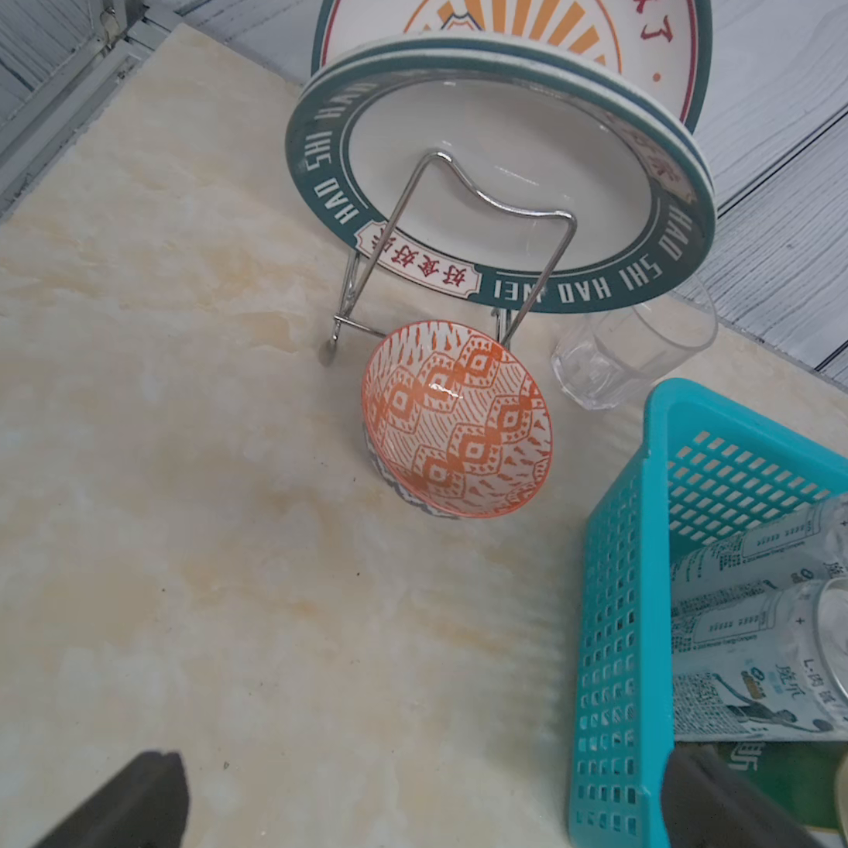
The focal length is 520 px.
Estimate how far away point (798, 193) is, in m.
0.438
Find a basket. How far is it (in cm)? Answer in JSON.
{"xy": [724, 470], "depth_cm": 32.1}
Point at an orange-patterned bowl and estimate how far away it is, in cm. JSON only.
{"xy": [450, 396], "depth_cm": 33.6}
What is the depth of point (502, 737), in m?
0.285
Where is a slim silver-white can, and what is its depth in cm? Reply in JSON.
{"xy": [796, 664], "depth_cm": 19.7}
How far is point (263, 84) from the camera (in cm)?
41.0
